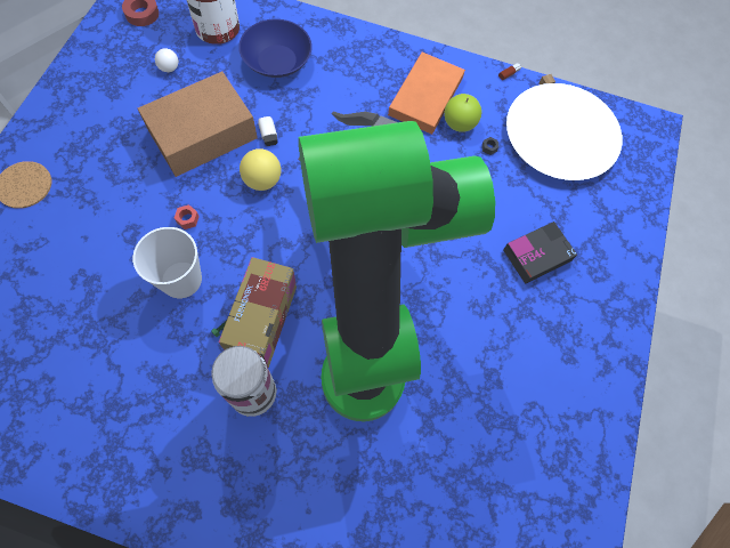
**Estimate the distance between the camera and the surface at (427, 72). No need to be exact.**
I'd say 103 cm.

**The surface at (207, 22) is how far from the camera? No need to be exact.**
The camera is 100 cm from the surface at (207, 22).

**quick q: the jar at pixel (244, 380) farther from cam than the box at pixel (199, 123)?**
No.

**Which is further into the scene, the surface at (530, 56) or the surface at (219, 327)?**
The surface at (530, 56), it's more distant.

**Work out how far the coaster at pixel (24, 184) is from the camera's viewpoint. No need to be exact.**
That's 92 cm.

